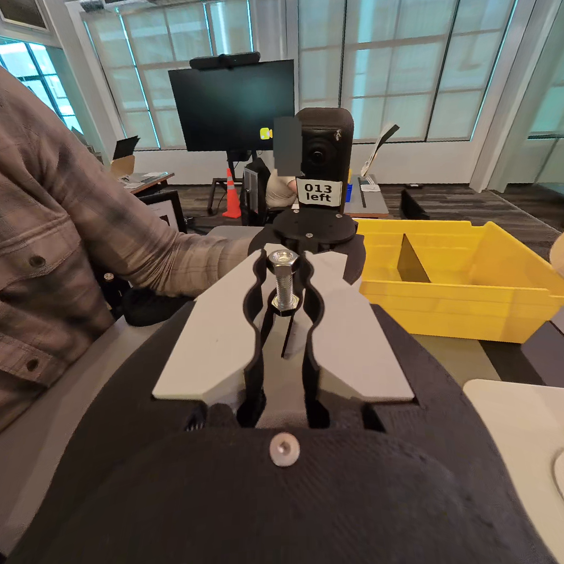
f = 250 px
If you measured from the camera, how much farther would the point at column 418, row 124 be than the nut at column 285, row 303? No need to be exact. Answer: The gap is 4.1 meters.
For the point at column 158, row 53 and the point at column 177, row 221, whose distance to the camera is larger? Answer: I'd go with the point at column 158, row 53.
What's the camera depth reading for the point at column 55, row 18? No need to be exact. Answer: About 3.8 meters from the camera.
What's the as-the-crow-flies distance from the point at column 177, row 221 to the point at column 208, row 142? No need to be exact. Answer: ~3.4 meters
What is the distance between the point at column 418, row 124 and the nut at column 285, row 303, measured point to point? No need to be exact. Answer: About 5.5 meters, straight-line.
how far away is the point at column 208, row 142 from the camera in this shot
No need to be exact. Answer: I'd say 3.6 meters.
